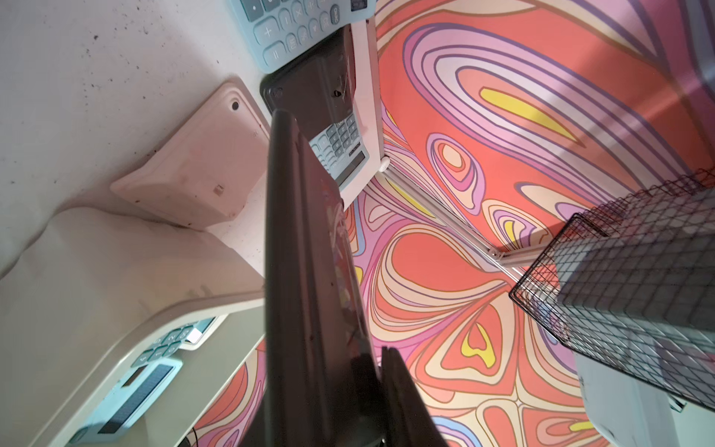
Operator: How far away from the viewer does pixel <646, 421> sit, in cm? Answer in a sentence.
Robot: From where the picture was taken, pixel <646, 421> is about 22.4 centimetres away.
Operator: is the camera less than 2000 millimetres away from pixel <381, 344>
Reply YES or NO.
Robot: YES
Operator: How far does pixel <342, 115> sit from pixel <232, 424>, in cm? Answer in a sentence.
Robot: The estimated distance from pixel <342, 115> to pixel <232, 424> is 88.0 centimetres.
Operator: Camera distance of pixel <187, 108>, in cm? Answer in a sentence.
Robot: Pixel <187, 108> sits 23.0 centimetres from the camera.
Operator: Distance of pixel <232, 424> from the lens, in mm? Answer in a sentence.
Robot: From the viewpoint of this photo, pixel <232, 424> is 744 millimetres away.
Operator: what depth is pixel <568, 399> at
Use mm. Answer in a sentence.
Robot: In this image, the depth of pixel <568, 399> is roughly 653 millimetres.
